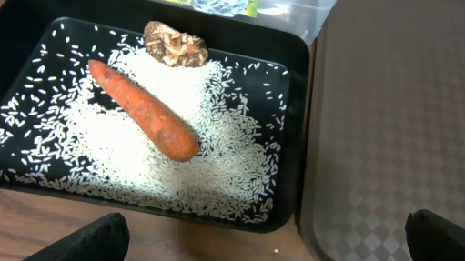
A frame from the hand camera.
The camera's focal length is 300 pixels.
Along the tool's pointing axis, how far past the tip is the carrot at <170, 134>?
13.6 cm forward.
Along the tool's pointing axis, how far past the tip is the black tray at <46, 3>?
23.0 cm forward.
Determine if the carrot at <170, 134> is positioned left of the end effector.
yes
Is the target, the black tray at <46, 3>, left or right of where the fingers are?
Should be left.
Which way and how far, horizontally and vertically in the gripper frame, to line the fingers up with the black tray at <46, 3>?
The gripper should go 21.2 cm left and 5.2 cm up.
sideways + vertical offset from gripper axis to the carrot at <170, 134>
In gripper coordinates, pointing the fingers straight at the carrot at <170, 134> calls for a shift of 7.8 cm left and 4.0 cm down.
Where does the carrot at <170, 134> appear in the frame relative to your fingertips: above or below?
In the frame, the carrot at <170, 134> is above the fingertips.
